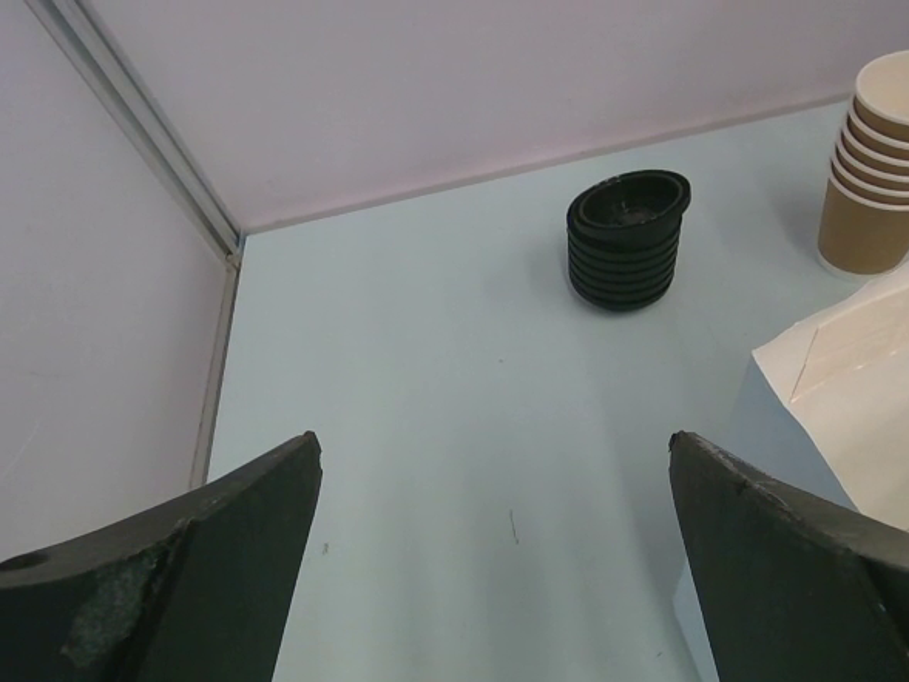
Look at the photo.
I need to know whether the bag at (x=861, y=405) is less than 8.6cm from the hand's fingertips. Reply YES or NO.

NO

